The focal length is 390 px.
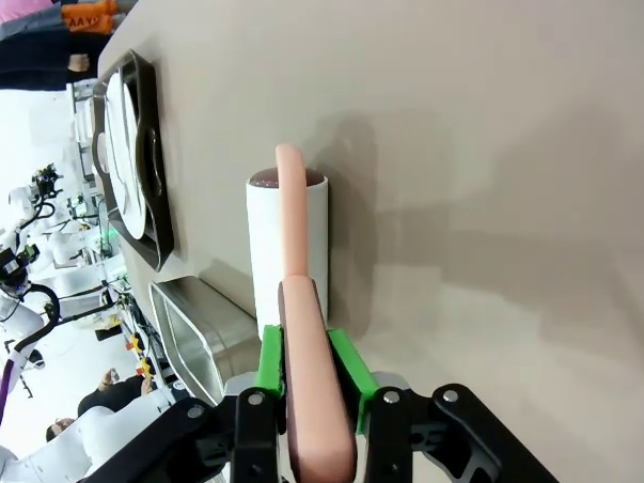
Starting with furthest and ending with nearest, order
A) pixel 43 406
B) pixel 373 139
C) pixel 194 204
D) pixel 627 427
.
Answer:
1. pixel 43 406
2. pixel 194 204
3. pixel 373 139
4. pixel 627 427

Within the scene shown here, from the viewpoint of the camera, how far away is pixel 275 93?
0.23 m

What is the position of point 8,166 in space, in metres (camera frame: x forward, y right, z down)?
(2.964, -3.178, -0.798)

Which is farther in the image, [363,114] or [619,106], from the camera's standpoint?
[363,114]

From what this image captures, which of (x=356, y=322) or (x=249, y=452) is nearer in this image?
(x=249, y=452)

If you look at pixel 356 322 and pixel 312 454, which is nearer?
pixel 312 454

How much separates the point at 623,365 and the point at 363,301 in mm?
144

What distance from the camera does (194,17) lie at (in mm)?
295

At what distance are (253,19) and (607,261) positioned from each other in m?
0.25

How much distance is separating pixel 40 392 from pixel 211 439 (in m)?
4.42

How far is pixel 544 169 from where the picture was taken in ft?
0.41

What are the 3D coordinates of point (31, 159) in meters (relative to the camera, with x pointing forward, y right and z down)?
(3.136, -2.975, -0.869)

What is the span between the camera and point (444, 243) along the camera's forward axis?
0.17m

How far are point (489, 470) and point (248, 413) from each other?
71 mm

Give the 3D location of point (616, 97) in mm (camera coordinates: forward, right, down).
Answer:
(96, 98, -49)

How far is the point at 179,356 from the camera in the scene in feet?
1.48

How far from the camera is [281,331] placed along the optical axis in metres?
0.16

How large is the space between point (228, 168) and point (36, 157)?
4.13 metres

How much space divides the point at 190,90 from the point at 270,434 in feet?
1.07

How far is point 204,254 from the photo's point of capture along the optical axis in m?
0.40

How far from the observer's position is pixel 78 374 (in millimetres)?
3382

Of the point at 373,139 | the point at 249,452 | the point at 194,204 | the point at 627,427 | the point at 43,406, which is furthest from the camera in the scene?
the point at 43,406

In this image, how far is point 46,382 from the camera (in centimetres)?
315.2
